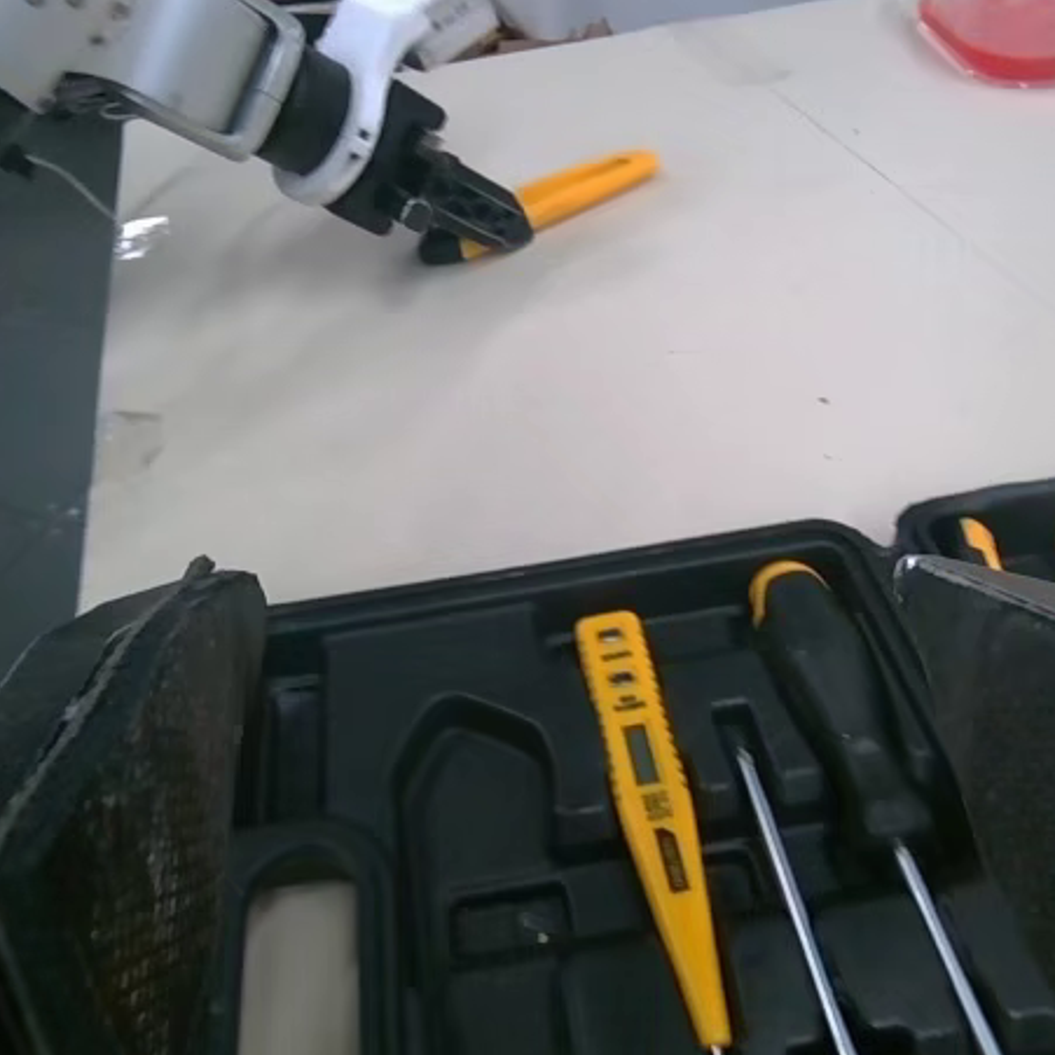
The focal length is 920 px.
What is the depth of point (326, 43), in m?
0.378
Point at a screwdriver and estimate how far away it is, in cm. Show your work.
Position in the image: (651, 794)
Edges: (630, 845), (696, 828)
Apparent size = √((696 - 630)² + (845 - 828)²) = 68 px
Actual size ≈ 1.6 cm
Distance from the camera = focal length · actual size / apparent size = 920 · 1.6 / 68 = 21.6 cm
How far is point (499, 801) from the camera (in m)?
0.233
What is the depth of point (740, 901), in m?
0.209
